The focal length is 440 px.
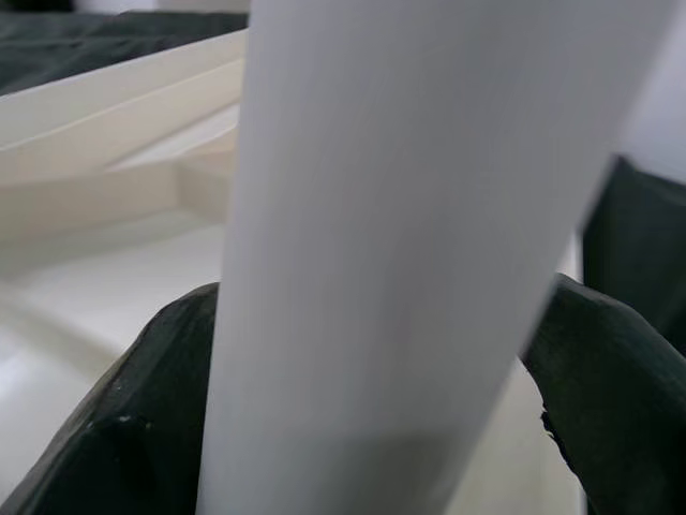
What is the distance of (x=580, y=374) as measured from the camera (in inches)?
2.73

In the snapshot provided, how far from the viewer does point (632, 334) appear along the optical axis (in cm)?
6.5

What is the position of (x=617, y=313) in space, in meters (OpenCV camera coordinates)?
(0.042, 0.009, 0.067)

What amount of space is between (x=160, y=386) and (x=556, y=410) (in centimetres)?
6.3

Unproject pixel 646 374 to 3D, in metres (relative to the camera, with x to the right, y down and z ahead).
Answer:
(0.042, 0.017, 0.061)

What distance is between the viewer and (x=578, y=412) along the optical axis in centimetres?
7.0

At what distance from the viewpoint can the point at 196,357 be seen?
63 millimetres

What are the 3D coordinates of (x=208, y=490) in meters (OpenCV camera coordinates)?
(-0.019, 0.034, 0.062)

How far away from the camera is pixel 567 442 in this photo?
7.2 centimetres

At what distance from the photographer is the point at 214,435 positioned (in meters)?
0.063

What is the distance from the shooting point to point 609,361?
0.215 ft

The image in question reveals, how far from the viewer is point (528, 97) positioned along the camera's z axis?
0.154ft

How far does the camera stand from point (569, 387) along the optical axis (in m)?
0.071
